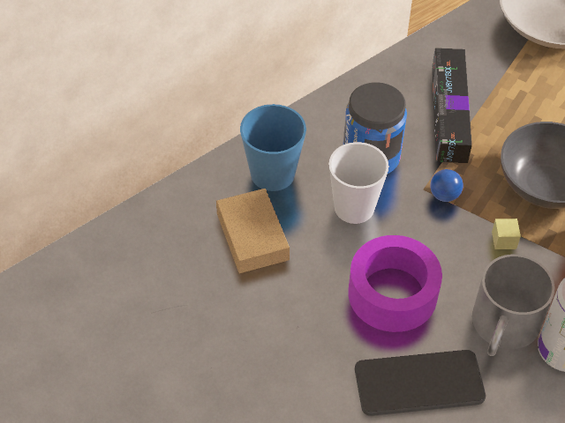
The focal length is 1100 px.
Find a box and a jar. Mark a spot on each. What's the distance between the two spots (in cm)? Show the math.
Box: at (451, 106), depth ≈ 150.4 cm
Jar: at (377, 119), depth ≈ 139.3 cm
Gap in the image plane ≈ 11.5 cm
Depth gap = 150.4 - 139.3 = 11.1 cm
Straight-line distance = sqrt(gap in the image plane^2 + depth gap^2) = sqrt(11.5^2 + 11.1^2) = 16.0 cm
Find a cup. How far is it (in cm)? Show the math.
Pixel: (273, 137)
Opposite edges: (258, 186), (279, 105)
Size in pixels = sqrt((279 - 258)^2 + (186 - 105)^2) = 84 px
Physical size ≈ 11.1 cm
Depth = focal length * physical size / size in pixels = 1100 * 11.1 / 84 = 145.4 cm
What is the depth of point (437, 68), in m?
1.547
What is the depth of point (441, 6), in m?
2.810
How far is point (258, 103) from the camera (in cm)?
212.4
